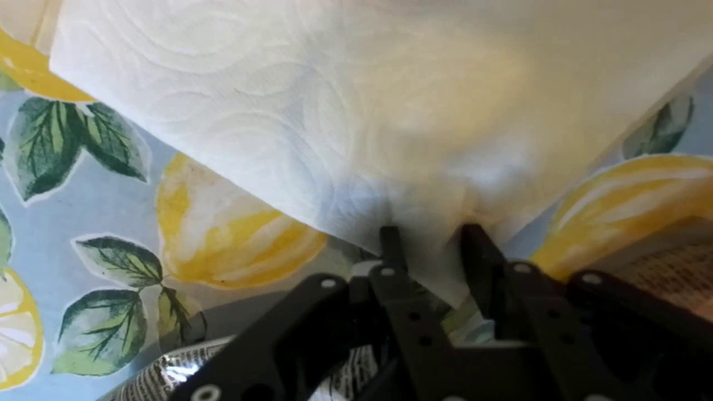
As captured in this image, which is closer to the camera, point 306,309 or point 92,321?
point 306,309

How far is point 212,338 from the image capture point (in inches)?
7.49

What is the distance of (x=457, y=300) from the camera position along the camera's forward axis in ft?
0.59

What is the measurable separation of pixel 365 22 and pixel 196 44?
61 mm

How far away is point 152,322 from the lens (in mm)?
189

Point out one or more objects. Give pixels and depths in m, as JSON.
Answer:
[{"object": "brown can", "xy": [676, 272], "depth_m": 0.149}, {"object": "paper towel", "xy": [334, 112], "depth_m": 0.153}]

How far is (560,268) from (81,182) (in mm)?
206

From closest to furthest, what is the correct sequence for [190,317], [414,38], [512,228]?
[414,38], [512,228], [190,317]

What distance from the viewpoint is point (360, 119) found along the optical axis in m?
0.15

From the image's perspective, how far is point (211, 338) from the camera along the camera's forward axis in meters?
0.19

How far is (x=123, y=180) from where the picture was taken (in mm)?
170

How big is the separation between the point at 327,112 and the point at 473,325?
4.49 inches

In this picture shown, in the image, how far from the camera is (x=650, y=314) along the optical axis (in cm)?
10.4

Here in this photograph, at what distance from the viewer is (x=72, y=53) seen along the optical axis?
155 millimetres

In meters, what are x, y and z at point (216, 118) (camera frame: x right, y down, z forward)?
(-0.054, -0.033, 0.156)

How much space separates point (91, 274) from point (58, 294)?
2.0 cm

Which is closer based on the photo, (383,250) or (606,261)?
(383,250)

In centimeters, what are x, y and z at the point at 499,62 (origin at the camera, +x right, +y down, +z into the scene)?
(5.0, -5.0, 14.5)
